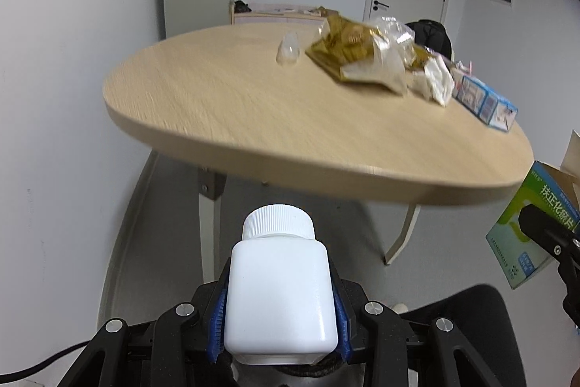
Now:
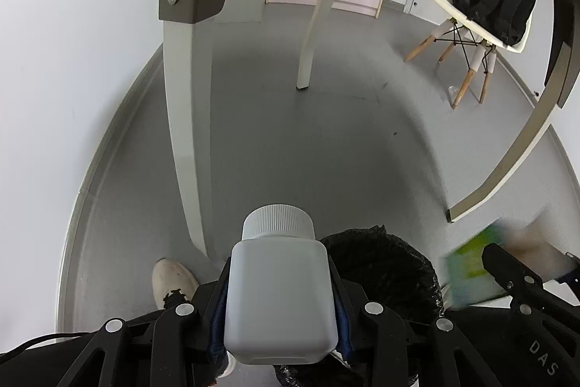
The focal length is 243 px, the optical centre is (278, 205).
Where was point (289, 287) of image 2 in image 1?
moved
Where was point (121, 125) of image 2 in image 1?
[132, 215]
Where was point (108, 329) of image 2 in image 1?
on the gripper
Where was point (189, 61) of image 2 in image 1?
[213, 212]
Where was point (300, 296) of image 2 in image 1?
moved
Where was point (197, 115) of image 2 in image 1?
[215, 230]
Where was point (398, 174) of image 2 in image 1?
[341, 238]
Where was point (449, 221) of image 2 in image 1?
[385, 264]
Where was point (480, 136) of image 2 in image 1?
hidden
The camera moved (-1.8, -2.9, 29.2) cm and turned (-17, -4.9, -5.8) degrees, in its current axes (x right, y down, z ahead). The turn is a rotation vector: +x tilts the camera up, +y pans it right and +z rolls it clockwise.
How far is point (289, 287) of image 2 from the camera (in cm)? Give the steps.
Match in image 1: it moved, so can't triangulate
Depth ≈ 8.0 cm
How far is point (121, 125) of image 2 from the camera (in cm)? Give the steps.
Match in image 1: (132, 215)
Lens distortion: too large to triangulate
Depth ≈ 68.9 cm
